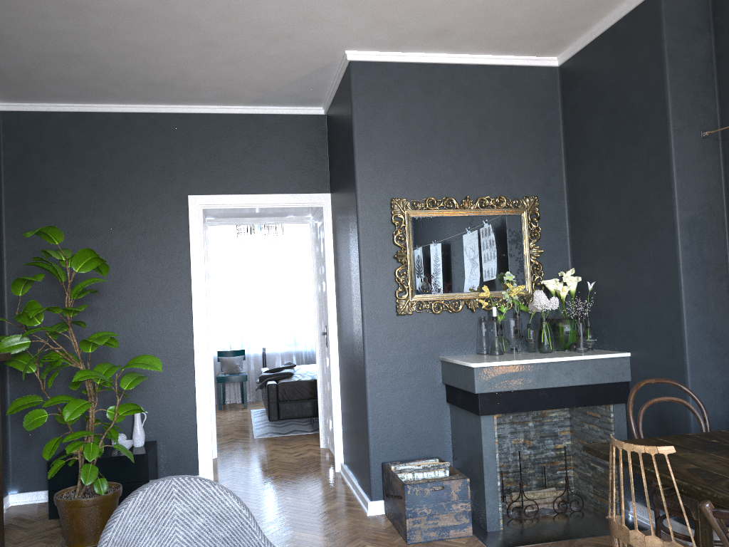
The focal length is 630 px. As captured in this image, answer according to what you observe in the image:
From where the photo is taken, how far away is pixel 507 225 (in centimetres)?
430

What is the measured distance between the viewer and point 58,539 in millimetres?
3856

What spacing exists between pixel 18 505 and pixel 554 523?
3.77 metres

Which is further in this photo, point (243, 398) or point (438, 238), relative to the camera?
point (243, 398)

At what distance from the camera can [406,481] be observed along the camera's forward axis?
358 centimetres

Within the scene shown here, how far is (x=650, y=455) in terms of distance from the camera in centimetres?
231

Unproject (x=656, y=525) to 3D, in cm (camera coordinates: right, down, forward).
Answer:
(128, 106, 277)

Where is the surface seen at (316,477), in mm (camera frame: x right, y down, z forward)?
(-380, 1533, 4990)

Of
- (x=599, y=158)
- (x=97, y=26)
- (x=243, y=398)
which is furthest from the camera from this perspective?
(x=243, y=398)

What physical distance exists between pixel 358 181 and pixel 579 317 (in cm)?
165

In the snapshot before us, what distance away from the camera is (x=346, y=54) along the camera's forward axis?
4.14 m

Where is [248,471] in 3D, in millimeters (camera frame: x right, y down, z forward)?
(-978, 1576, 5306)

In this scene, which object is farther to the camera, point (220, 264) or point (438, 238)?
point (220, 264)

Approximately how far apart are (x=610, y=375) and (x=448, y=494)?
3.93ft

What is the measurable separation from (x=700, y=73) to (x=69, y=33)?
3.55 m

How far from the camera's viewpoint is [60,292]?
4803mm

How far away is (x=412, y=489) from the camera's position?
11.5 ft

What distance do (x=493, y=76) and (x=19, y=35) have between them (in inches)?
117

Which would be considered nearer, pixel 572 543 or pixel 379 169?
pixel 572 543

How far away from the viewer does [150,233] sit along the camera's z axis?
195 inches

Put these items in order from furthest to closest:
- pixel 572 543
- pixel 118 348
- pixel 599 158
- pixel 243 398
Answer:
pixel 243 398 → pixel 118 348 → pixel 599 158 → pixel 572 543

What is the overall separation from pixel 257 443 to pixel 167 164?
2.97m

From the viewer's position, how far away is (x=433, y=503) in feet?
11.5
